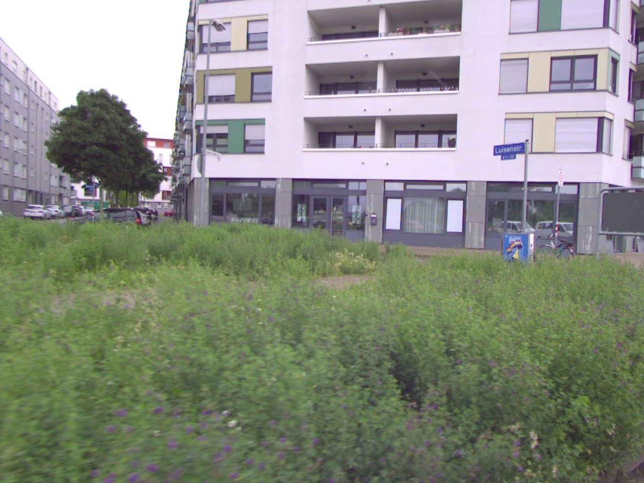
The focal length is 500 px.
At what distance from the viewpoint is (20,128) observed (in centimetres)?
5897

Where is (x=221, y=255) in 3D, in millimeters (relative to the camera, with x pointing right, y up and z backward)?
(-2224, -300, -11057)

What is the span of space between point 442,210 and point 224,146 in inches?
502

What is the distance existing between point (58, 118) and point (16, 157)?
36302 millimetres

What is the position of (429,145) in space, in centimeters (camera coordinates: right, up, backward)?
(612, 528, -2811)

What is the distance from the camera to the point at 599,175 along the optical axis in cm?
2297

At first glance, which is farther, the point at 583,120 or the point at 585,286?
the point at 583,120

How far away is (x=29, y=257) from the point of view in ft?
28.2

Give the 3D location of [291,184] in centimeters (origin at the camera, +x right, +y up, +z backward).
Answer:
(-165, 302, -2733)

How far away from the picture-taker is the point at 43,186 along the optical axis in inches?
2793

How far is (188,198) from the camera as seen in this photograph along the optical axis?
35.6m

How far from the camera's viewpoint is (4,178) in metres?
53.5

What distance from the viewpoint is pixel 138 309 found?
493 centimetres

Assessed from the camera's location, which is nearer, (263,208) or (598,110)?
(598,110)

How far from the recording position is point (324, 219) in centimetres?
2713

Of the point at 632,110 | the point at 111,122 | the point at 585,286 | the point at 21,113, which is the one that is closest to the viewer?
the point at 585,286

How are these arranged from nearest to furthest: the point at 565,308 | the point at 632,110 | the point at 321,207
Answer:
the point at 565,308 < the point at 632,110 < the point at 321,207

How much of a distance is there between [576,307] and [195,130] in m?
27.7

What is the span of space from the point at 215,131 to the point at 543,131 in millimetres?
17461

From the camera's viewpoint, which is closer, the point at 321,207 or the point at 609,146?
the point at 609,146

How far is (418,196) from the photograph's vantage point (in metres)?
25.5

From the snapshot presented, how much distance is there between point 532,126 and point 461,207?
496 centimetres

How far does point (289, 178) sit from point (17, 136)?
46217 mm
